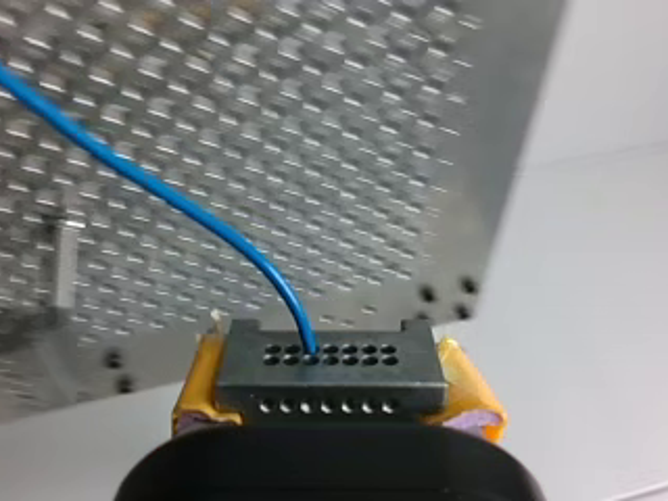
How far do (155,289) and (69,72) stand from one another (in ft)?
0.46

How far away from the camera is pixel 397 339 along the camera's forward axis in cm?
13.3

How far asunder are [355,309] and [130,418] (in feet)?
0.56

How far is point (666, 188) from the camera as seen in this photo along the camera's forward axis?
24.07 inches

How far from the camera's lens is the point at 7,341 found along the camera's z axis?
1.195 feet

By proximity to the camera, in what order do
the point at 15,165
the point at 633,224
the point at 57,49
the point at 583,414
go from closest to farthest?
the point at 57,49, the point at 15,165, the point at 583,414, the point at 633,224

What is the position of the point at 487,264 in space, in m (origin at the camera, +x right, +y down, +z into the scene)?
(0.105, 0.009, 0.432)

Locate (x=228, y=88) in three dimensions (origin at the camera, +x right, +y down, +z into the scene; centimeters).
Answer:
(-4.8, -7.3, 28.7)

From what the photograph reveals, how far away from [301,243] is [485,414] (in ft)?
0.84

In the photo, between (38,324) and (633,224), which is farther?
(633,224)

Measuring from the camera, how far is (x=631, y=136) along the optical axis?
0.67 meters

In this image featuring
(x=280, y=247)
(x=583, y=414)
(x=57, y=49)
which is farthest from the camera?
(x=583, y=414)

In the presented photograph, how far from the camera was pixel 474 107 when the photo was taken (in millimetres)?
332

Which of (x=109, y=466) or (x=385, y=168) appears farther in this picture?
(x=109, y=466)

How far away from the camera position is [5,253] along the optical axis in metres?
0.32

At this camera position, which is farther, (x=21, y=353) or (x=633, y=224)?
(x=633, y=224)

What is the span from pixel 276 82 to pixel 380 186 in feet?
0.31

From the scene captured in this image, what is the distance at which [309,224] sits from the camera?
1.195ft

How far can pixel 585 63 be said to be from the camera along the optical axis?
586mm

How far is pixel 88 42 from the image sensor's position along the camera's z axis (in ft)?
0.84

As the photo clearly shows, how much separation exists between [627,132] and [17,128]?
587mm

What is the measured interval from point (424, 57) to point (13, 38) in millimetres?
178

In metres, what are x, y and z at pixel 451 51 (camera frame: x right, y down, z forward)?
(0.056, -0.095, 0.304)
